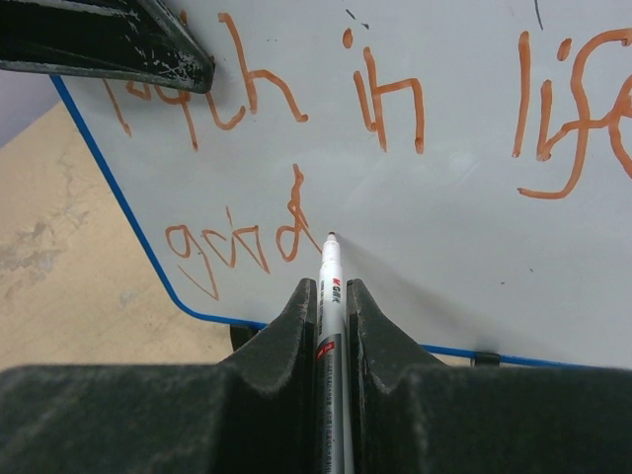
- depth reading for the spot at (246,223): 229 millimetres.
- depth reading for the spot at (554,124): 150 millimetres.
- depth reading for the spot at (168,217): 244 millimetres.
